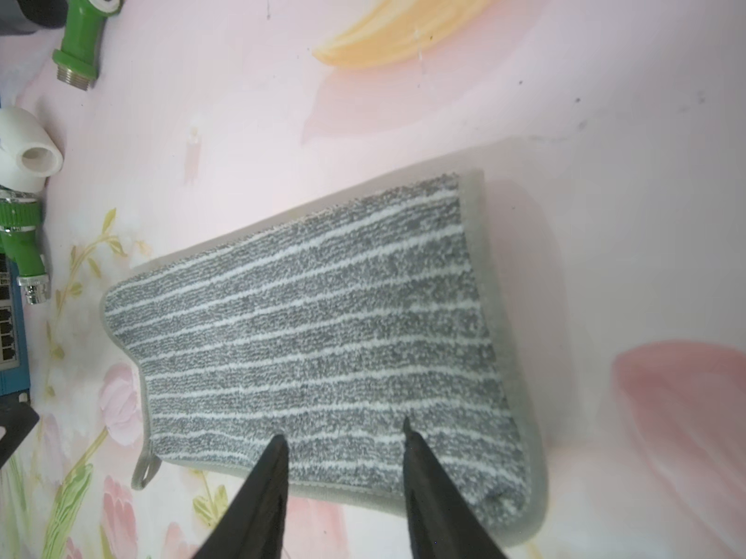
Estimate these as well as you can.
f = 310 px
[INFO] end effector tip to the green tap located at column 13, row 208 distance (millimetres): 421
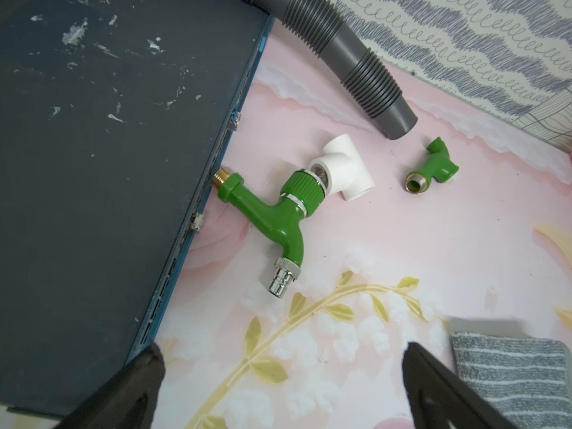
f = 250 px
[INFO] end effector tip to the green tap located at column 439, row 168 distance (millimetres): 321
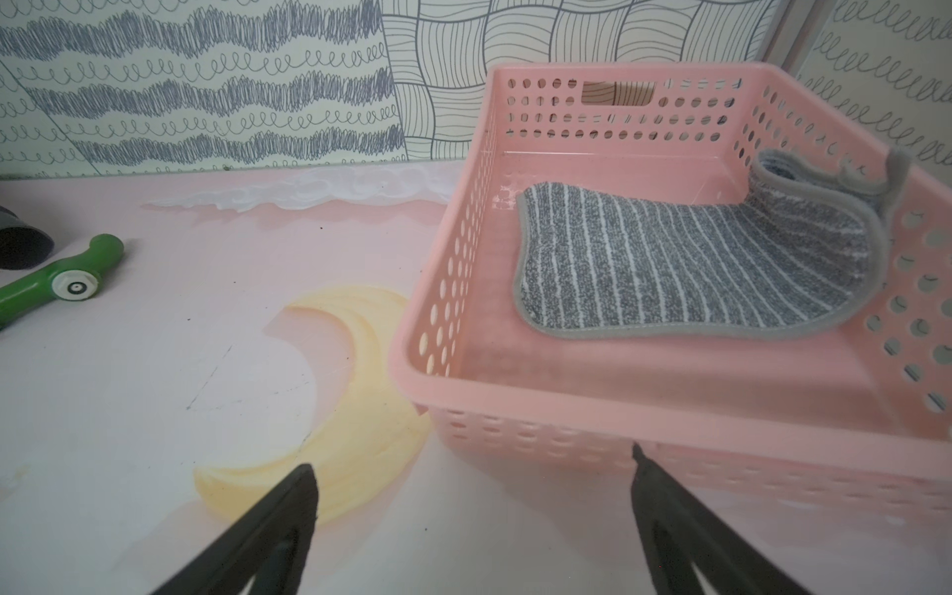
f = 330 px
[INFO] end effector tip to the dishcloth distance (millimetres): 244
